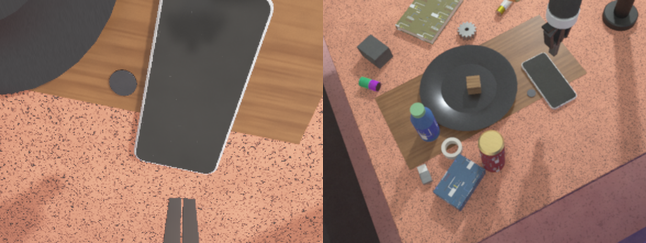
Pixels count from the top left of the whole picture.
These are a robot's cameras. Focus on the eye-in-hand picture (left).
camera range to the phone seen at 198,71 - 22.2 centimeters
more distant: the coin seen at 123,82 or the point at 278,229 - the point at 278,229
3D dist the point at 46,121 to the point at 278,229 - 24.5 centimeters
